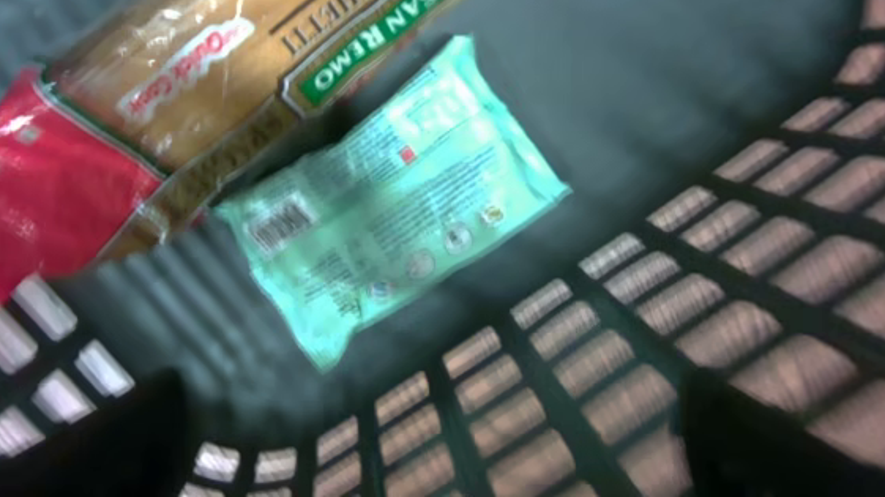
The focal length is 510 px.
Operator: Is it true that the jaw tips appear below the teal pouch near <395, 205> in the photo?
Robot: Yes.
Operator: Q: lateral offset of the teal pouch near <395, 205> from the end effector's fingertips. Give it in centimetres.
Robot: 1.3 centimeters left.
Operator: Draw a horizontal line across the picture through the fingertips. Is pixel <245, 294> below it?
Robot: No.
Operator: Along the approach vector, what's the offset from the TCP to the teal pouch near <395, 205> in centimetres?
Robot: 12.1 centimeters.
